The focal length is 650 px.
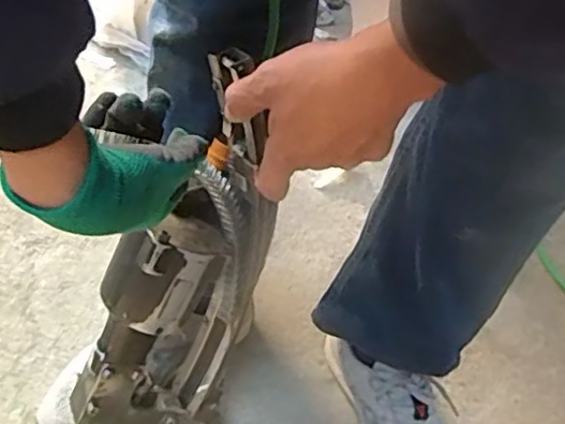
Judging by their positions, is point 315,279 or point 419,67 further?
point 315,279

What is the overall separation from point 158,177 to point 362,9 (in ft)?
3.080

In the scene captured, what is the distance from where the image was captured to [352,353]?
0.735 metres

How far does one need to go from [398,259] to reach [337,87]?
251 mm

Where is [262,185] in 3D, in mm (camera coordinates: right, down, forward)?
(-16, -21, 498)

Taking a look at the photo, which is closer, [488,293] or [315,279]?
[488,293]

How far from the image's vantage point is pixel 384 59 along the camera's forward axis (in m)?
0.366

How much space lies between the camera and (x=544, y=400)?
2.649 feet

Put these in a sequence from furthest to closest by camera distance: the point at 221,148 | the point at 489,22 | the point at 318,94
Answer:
the point at 221,148
the point at 318,94
the point at 489,22

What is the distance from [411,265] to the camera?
58.9cm

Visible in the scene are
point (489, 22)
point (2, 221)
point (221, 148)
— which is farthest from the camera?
point (2, 221)

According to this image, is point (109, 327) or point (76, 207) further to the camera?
point (109, 327)

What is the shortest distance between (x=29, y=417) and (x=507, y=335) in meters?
0.596

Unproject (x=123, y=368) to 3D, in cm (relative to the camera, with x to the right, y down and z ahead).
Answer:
(-14.7, 14.4, 60.1)

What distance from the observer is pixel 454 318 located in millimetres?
610

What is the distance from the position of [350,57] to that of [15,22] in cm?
19.0

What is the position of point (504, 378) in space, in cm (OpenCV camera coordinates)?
(27.2, 20.3, 82.6)

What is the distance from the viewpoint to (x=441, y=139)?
51.5cm

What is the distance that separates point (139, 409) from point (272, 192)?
287mm

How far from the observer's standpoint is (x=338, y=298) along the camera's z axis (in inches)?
27.34

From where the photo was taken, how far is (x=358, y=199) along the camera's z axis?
99.1cm

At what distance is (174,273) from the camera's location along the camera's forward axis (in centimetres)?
53.8

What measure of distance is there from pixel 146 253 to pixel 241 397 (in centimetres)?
30.6
